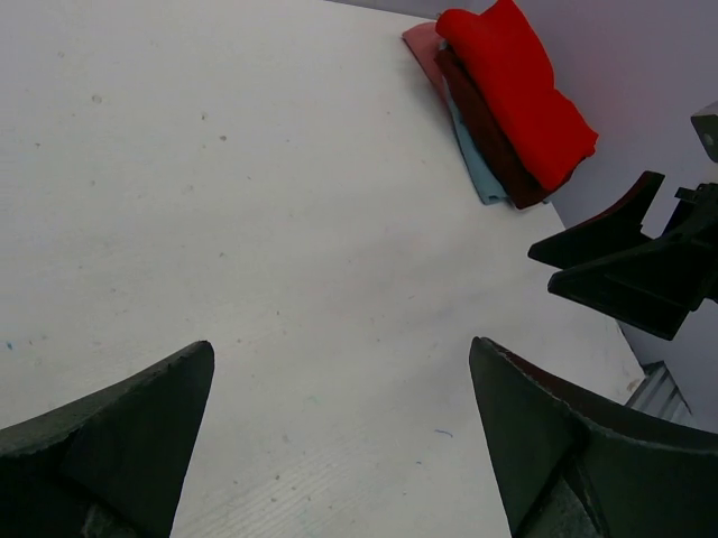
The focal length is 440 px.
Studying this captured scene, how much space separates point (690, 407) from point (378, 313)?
63.3cm

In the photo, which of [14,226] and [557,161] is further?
[557,161]

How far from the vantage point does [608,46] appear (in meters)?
0.677

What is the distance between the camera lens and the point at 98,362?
0.987ft

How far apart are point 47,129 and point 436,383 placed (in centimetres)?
41.4

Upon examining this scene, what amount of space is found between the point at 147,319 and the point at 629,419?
0.328 m

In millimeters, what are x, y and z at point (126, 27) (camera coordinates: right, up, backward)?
(-228, 233, -411)

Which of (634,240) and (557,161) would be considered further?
(557,161)

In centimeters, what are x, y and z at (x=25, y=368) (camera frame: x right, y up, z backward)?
(-21.9, -6.1, -27.8)

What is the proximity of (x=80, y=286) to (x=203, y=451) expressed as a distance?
5.85 inches

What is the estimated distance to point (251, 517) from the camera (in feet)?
1.042

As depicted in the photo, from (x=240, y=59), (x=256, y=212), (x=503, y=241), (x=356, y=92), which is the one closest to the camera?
(x=256, y=212)

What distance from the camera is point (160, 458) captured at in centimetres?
10.8

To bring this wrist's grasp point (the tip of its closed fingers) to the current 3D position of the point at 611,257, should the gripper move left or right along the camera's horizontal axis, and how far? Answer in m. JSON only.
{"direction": "right", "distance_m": 0.172}

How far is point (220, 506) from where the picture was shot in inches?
12.17

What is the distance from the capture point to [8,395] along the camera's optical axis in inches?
10.58

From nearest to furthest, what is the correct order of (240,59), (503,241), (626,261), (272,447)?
(626,261) → (272,447) → (240,59) → (503,241)

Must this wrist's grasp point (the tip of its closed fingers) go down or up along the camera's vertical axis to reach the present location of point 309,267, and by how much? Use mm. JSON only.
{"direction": "up", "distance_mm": 29}

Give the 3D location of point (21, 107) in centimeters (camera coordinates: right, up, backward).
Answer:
(-26.6, 12.8, -33.4)

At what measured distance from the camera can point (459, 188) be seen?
607 mm

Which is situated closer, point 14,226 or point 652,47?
point 14,226

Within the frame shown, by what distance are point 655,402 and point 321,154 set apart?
2.107 feet

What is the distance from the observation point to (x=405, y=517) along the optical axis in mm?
384

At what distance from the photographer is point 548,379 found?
0.105m

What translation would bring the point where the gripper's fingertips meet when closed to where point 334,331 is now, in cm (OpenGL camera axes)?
(-2.2, -3.1, -26.6)

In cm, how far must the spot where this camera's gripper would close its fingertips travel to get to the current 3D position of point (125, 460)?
7.3

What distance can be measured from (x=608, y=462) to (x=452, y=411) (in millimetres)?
409
